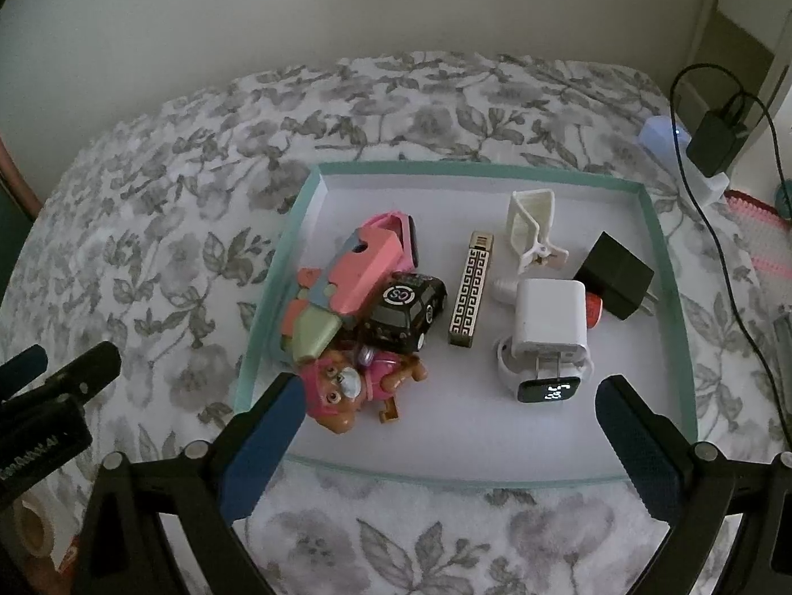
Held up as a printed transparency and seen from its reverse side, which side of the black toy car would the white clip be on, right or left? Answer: left
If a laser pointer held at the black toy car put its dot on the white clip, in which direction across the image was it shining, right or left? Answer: right
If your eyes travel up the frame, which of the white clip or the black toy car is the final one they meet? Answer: the white clip
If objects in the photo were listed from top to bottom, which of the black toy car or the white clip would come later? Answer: the black toy car
